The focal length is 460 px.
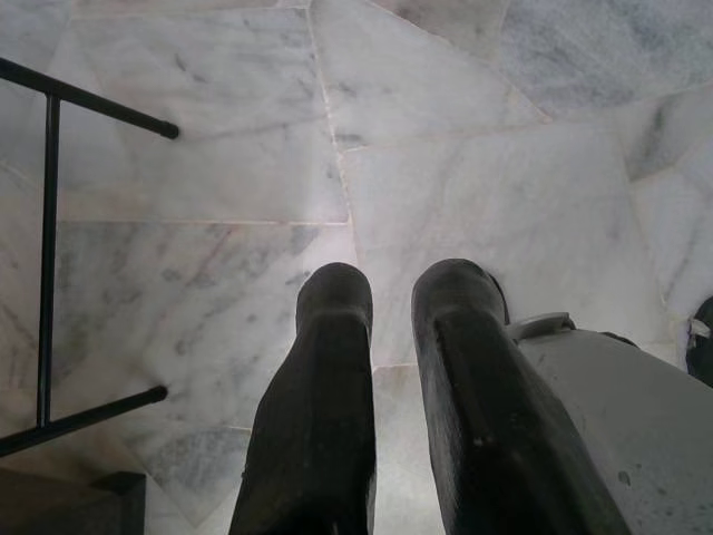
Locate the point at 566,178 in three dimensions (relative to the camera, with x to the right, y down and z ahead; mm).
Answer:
(269, -115, 587)

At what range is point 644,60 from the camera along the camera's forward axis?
1.867 feet

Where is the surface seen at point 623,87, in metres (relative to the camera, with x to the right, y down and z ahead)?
(0.337, -0.230, 0.574)

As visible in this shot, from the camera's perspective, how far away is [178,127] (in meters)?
0.652

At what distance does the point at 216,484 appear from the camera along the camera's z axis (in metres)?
0.667

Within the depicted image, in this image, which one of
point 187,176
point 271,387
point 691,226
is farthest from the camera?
point 187,176

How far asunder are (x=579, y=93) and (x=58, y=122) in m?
0.645

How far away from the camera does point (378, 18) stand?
610mm

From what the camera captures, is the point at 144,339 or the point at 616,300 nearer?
the point at 616,300

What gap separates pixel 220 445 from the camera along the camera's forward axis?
663mm

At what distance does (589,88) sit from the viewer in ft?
1.902

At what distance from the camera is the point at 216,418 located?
0.662 meters

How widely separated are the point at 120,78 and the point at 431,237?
20.26 inches

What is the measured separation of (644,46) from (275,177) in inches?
20.08

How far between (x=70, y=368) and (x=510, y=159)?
720mm

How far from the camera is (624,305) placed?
582mm

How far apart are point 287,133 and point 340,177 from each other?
0.098 m

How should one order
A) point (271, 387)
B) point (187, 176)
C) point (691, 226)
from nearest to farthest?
1. point (271, 387)
2. point (691, 226)
3. point (187, 176)

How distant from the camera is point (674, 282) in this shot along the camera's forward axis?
571mm

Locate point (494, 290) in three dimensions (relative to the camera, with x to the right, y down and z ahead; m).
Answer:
(0.031, 0.006, 0.105)

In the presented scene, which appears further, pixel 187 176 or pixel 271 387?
pixel 187 176

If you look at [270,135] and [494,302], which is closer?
[494,302]

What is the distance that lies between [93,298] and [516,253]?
624 millimetres
